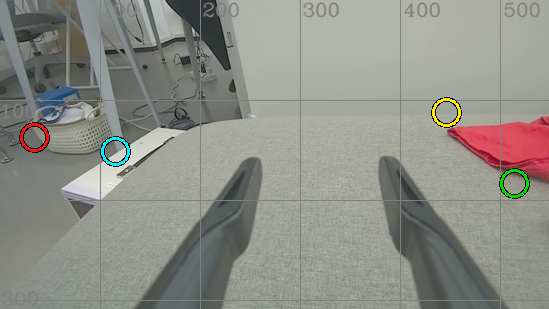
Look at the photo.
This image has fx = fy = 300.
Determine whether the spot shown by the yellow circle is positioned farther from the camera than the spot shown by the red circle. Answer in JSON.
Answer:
{"estimate": false}
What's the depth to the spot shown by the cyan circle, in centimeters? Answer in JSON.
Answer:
{"estimate_cm": 129.5}
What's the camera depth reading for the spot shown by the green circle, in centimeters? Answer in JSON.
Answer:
{"estimate_cm": 26.5}
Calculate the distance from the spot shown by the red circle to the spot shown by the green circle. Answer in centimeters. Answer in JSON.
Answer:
{"estimate_cm": 196.0}
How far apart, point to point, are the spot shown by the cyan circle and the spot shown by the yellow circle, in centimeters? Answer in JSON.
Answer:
{"estimate_cm": 123.9}
